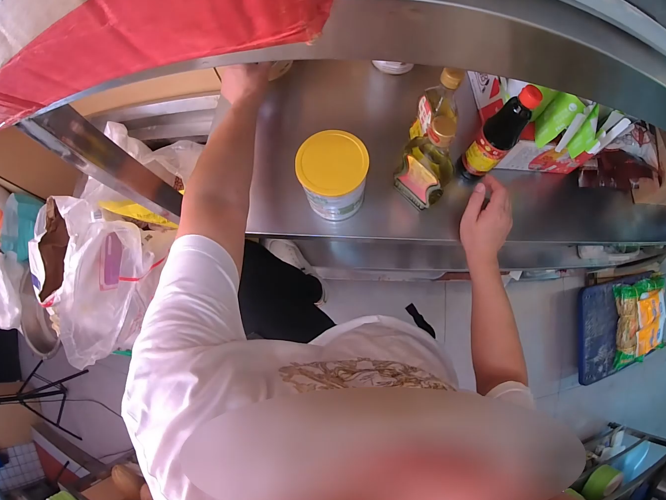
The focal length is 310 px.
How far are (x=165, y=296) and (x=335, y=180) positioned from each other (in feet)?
0.86

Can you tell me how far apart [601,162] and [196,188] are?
72.1cm

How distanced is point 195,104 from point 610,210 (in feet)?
4.19

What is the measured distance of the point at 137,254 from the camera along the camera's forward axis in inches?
22.20

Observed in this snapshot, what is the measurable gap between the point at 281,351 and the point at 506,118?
0.46 metres

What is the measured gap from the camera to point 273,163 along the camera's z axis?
0.66 metres

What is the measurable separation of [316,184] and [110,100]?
0.96 metres

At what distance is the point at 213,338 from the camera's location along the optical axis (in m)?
0.26

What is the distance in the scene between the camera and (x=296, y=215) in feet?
2.18

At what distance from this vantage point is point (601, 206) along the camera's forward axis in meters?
0.57

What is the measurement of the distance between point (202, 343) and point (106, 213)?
2.253 feet

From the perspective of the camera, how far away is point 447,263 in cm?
97.1

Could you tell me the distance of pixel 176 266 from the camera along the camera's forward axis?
0.932 feet

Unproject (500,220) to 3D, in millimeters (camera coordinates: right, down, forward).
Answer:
(268, -43, 435)

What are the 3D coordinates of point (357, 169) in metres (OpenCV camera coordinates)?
(0.033, -0.109, 0.408)

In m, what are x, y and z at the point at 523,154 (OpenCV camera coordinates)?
(0.346, -0.168, 0.459)

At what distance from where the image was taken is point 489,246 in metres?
0.45

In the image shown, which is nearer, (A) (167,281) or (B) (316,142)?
(A) (167,281)

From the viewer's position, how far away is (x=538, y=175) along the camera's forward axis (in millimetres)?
537
